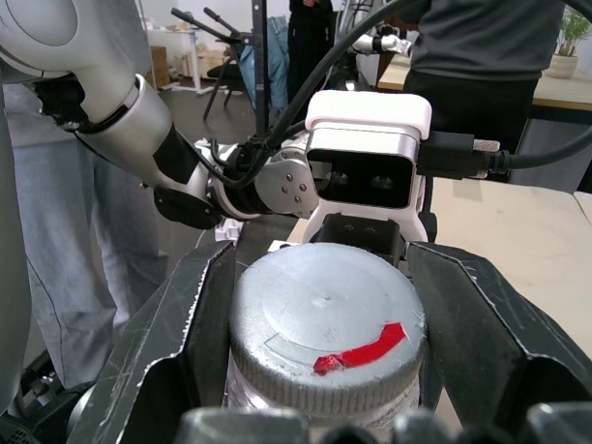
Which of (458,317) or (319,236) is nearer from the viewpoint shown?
(458,317)

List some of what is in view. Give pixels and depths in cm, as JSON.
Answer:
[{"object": "ridged grey lid", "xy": [325, 324], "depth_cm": 8.0}]

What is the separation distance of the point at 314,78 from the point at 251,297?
0.452 ft

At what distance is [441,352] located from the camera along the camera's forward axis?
0.082 meters

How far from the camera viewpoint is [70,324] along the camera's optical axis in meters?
0.852

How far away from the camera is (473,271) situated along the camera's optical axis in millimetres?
74

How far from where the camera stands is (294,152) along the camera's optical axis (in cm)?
28.2

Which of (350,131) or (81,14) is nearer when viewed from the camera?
(350,131)

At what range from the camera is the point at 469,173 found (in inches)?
6.57

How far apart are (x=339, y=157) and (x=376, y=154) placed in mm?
14

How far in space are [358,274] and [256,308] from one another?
0.087 feet

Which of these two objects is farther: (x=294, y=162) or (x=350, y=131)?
(x=294, y=162)

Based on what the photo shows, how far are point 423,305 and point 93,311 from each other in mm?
939

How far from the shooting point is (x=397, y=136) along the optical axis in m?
0.132

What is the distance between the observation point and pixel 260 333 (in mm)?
78

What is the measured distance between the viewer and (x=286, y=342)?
0.076 meters

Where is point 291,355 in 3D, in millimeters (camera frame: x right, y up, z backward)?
(-1, -26, -74)

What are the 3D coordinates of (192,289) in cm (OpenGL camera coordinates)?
(-2.0, -1.3, -7.3)
